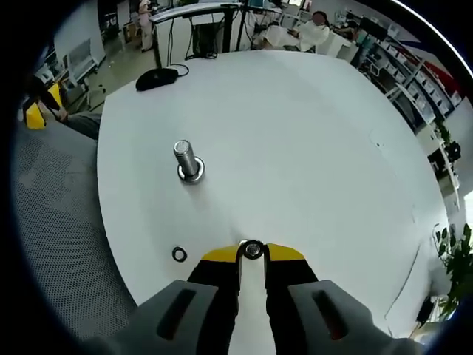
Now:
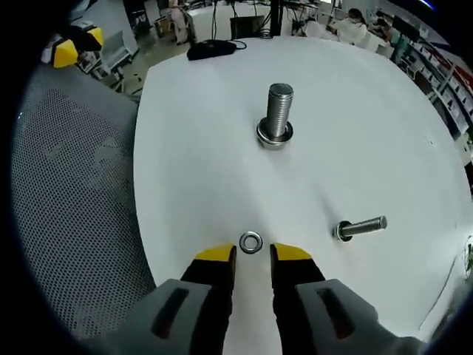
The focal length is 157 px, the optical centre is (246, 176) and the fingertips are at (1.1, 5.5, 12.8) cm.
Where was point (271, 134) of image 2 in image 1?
[188, 174]
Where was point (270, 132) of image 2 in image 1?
[186, 173]
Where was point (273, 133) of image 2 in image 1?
[188, 174]
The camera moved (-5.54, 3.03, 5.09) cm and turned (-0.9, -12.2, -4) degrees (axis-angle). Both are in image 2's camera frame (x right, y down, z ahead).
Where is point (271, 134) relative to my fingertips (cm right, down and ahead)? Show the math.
In image 1: (188, 174)
Lens distortion: too large to triangulate
Estimated depth ≈ 14.4 cm
Right of the camera ≈ 2.4 cm
Down from the camera ≈ -4.0 cm
From the fingertips = (right, down, depth) - fingertips = (2.4, -4.0, 14.4) - (1.1, 5.5, 12.8) = (1.3, -9.5, 1.6) cm
If I closed now, would that point be between the fingertips? no
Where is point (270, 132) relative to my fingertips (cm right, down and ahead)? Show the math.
In image 1: (186, 173)
Lens distortion: too large to triangulate
Estimated depth ≈ 14.3 cm
Right of the camera ≈ 2.3 cm
Down from the camera ≈ -4.2 cm
From the fingertips = (right, down, depth) - fingertips = (2.3, -4.2, 14.3) - (1.1, 5.5, 12.8) = (1.2, -9.7, 1.5) cm
If I closed now, would that point be between the fingertips? no
